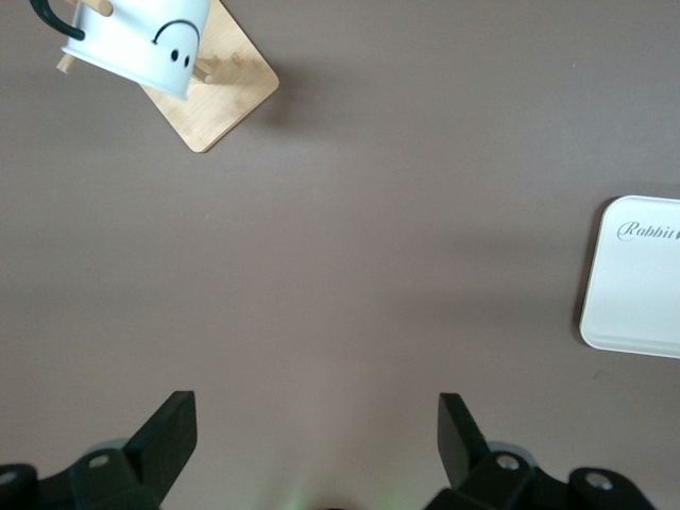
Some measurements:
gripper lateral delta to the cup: Left by 136 mm.
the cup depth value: 304 mm.
